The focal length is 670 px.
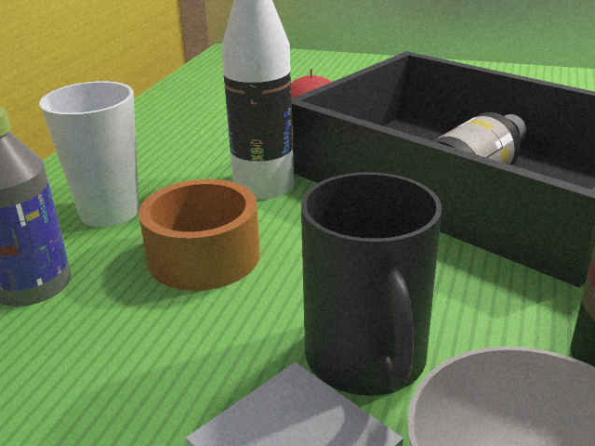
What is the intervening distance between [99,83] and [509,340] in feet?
1.322

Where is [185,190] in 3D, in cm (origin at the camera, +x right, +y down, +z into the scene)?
(-9.4, -2.8, 55.7)

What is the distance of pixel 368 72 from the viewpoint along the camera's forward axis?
27.85 inches

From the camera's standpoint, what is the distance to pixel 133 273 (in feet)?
1.745

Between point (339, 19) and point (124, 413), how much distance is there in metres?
0.742

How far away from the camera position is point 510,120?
25.92 inches

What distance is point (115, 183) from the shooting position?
0.574m

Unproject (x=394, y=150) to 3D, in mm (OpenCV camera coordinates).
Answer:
(83, -62, 571)

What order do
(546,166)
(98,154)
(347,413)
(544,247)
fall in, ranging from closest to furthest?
(347,413) → (544,247) → (98,154) → (546,166)

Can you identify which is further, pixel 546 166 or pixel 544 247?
pixel 546 166

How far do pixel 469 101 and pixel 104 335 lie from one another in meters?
0.461

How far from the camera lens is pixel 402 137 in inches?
22.14

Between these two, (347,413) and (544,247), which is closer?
(347,413)

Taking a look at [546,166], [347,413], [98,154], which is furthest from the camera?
[546,166]

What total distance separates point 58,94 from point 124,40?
1.312 ft

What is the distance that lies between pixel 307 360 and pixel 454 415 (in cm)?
10.3

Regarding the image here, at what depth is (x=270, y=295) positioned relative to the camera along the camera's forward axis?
50.3 centimetres

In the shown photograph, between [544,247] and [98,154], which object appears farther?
[98,154]

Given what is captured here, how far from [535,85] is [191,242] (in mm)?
388

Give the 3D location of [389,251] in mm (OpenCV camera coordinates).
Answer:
(49, 15, 359)

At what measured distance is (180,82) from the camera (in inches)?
36.35

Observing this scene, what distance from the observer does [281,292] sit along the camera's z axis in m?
0.506

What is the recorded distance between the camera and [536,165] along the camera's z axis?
0.668 meters
